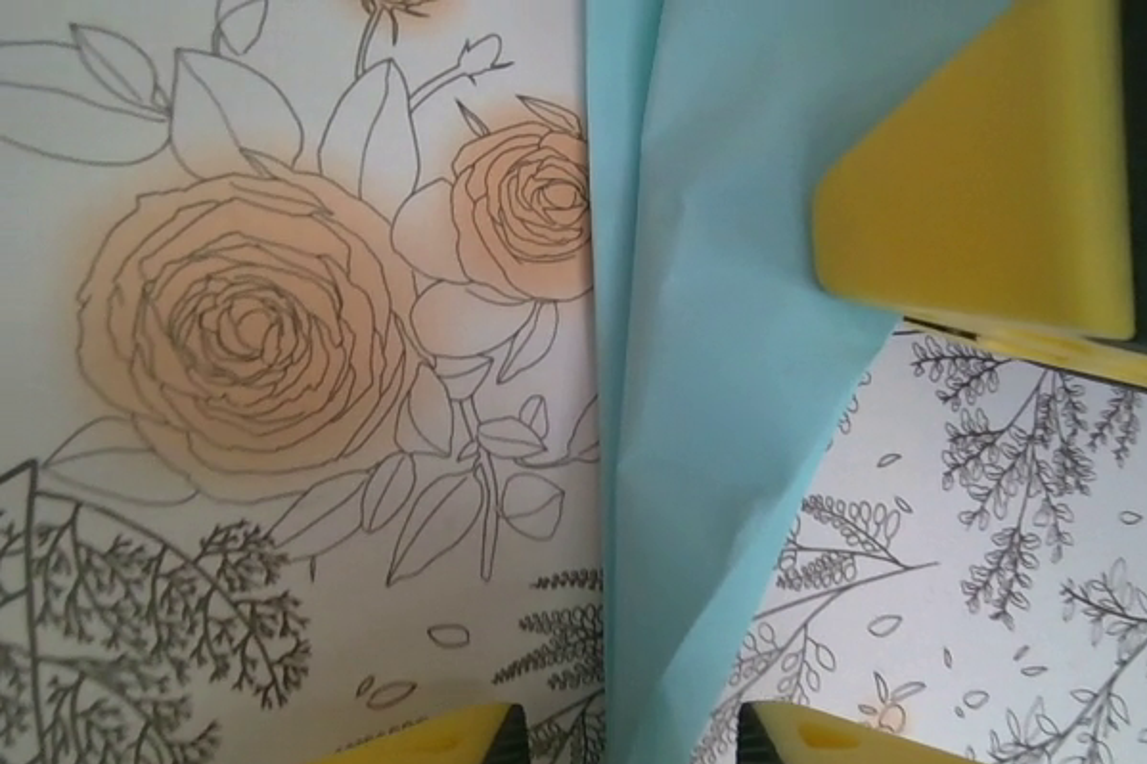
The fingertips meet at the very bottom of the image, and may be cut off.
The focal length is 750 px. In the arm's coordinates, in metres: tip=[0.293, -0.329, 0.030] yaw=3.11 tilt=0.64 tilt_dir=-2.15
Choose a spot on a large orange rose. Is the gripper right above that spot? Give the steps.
Large orange rose: pixel (244, 301)
Where the gripper would land: (607, 715)
Offset right in the image ≈ -0.047 m
Offset up in the image ≈ 0.056 m
Image right, in the arm's axes = (cos(yaw), sin(yaw)) = (cos(3.11), sin(3.11)) = (-1.000, 0.032)
Image up, in the arm's axes = (-sin(yaw), cos(yaw)) = (-0.032, -1.000)
Move = offset right × image right + offset up × image up = -0.047 × (-1.000, 0.032) + 0.056 × (-0.032, -1.000) = (0.045, -0.058) m
Goal = tip + move = (0.293, -0.329) + (0.045, -0.058) = (0.338, -0.387) m
Length of the move = √(0.045² + (-0.058)²) = 0.073 m
Lined up (within 0.02 m)? 0.073 ≥ 0.02, so no
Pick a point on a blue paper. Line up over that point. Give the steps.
Blue paper: pixel (747, 362)
Where the gripper would land: (607, 715)
Offset right in the image ≈ 0.016 m
Offset up in the image ≈ 0.049 m
Image right, in the arm's axes = (cos(yaw), sin(yaw)) = (cos(3.11), sin(3.11)) = (-1.000, 0.032)
Image up, in the arm's axes = (-sin(yaw), cos(yaw)) = (-0.032, -1.000)
Move = offset right × image right + offset up × image up = 0.016 × (-1.000, 0.032) + 0.049 × (-0.032, -1.000) = (-0.018, -0.048) m
Goal = tip + move = (0.293, -0.329) + (-0.018, -0.048) = (0.275, -0.377) m
Length of the move = √((-0.018)² + (-0.048)²) = 0.051 m
Already lined up (within 0.02 m)? 0.051 ≥ 0.02, so no
